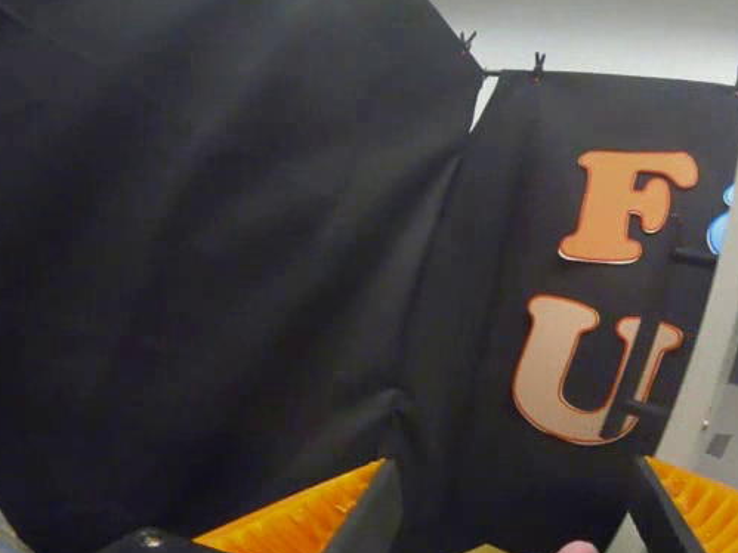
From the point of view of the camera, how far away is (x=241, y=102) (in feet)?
2.05

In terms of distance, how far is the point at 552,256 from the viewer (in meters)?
0.92

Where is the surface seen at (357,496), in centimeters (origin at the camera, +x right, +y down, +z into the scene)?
(-0.8, 7.4, 12.9)

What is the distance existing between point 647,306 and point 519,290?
0.27m

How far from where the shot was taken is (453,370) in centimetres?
95.1

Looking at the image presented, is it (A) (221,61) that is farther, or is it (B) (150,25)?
(A) (221,61)

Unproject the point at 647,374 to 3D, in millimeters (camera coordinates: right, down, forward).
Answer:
(494, 221, 745)

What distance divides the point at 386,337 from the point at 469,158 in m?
0.52

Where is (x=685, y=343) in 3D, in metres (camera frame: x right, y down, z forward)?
(0.561, 0.156, 0.713)

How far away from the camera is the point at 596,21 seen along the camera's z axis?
1652 mm

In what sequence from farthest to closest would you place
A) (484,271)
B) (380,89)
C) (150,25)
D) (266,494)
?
(484,271), (380,89), (266,494), (150,25)

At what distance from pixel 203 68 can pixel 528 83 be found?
2.989 feet

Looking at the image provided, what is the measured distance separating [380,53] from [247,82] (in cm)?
33.2

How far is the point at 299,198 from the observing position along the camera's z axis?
73.5 centimetres

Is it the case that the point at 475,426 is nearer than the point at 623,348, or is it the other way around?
the point at 623,348

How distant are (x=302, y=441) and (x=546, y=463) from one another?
47.2 cm

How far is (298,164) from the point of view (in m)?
0.72

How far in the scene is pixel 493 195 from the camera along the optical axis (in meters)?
1.02

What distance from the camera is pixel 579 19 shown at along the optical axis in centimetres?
170.7

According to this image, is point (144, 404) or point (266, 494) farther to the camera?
point (266, 494)

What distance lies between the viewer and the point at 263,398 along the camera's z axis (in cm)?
70.4

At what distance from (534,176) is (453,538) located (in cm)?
97.2

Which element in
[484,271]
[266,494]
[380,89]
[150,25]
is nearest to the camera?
[150,25]
